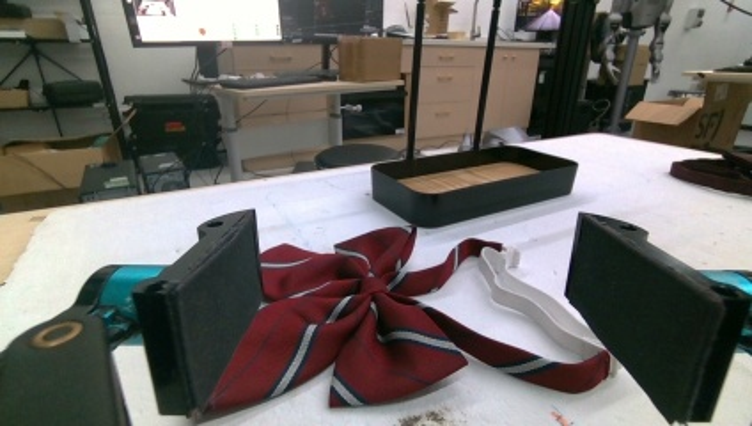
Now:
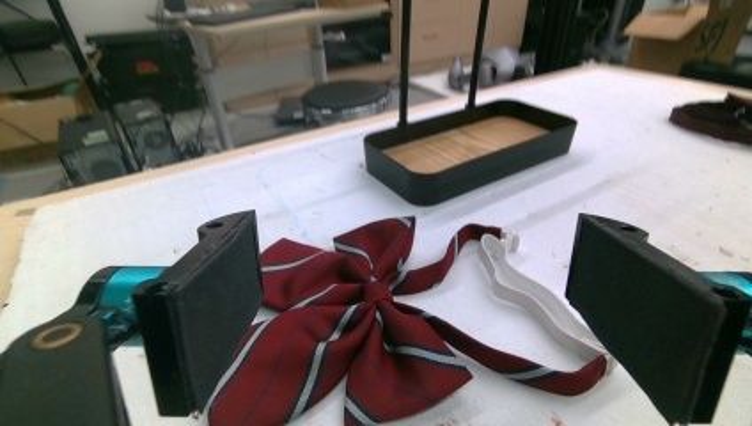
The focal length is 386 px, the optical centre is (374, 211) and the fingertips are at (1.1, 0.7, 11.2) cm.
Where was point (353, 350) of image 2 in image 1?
[345, 335]
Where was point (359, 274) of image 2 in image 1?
[357, 271]
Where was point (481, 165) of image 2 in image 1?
[484, 195]
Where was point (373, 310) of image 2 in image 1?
[368, 300]
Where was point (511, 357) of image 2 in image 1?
[509, 348]
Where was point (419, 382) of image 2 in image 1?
[411, 364]
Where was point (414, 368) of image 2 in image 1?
[407, 352]
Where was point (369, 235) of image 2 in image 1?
[370, 240]
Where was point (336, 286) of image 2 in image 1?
[333, 282]
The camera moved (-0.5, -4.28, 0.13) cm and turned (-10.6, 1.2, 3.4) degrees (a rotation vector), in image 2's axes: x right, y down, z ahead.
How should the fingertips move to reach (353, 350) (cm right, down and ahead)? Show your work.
Same point in image 1: (345, 335)
Lens distortion: small
Corrected for the turn = (345, 335) rotated by (10.6, -1.2, -3.4) degrees = (343, 262)
Shift in y = 262 − 350 = -88 px
Pixels from centre = 262 − 211 = 51 px
Depth = (focal length × move down − pixels from centre × move ahead) ÷ shift = (386 × (-4.28) − 51 × 0.13) ÷ (-88) = (-1652.08 − 6.63) ÷ (-88) = -1658.71 ÷ (-88) = 18.8 cm
Right of the camera = (x − centre x) × depth ÷ focal length = (353 − 374) × 18.8 ÷ 386 = -1.0 cm
Down from the camera = (y − centre y) × depth ÷ focal length = (350 − 211) × 18.8 ÷ 386 = 6.8 cm
Offset = (right, down, depth) − fingertips = (-1.0, 6.8, 18.8) − (1.1, 0.7, 11.2) = (-2.1, 6.1, 7.6) cm
Between the fingers? no
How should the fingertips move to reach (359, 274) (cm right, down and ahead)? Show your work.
Same point in image 1: (357, 271)
Lens distortion: small
Corrected for the turn = (357, 271) rotated by (10.6, -1.2, -3.4) degrees = (351, 200)
Shift in y = 200 − 274 = -74 px
Pixels from centre = 200 − 211 = -11 px
Depth = (focal length × move down − pixels from centre × move ahead) ÷ shift = (386 × (-4.28) − (-11) × 0.13) ÷ (-74) = (-1652.08 − (-1.43)) ÷ (-74) = -1650.65 ÷ (-74) = 22.3 cm
Right of the camera = (x − centre x) × depth ÷ focal length = (359 − 374) × 22.3 ÷ 386 = -0.9 cm
Down from the camera = (y − centre y) × depth ÷ focal length = (274 − 211) × 22.3 ÷ 386 = 3.6 cm
Offset = (right, down, depth) − fingertips = (-0.9, 3.6, 22.3) − (1.1, 0.7, 11.2) = (-2.0, 2.9, 11.1) cm
Between the fingers? no
